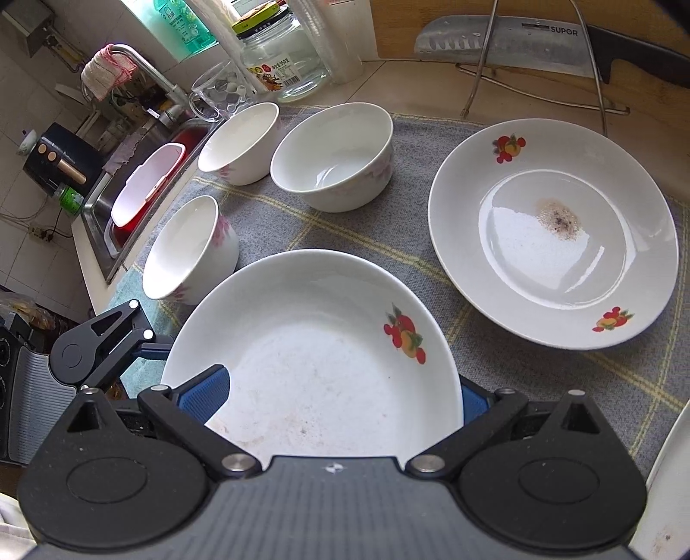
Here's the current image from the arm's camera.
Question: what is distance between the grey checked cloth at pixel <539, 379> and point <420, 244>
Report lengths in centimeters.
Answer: It comes to 12.3 centimeters.

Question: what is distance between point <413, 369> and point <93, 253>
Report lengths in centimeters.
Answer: It comes to 69.5 centimeters.

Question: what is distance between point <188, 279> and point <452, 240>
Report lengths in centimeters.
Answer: It comes to 19.5 centimeters.

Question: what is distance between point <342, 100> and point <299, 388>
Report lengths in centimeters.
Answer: It comes to 35.3 centimeters.

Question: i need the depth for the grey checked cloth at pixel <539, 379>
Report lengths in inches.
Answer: I'd estimate 6.0 inches.

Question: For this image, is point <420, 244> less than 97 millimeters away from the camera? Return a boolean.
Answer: False

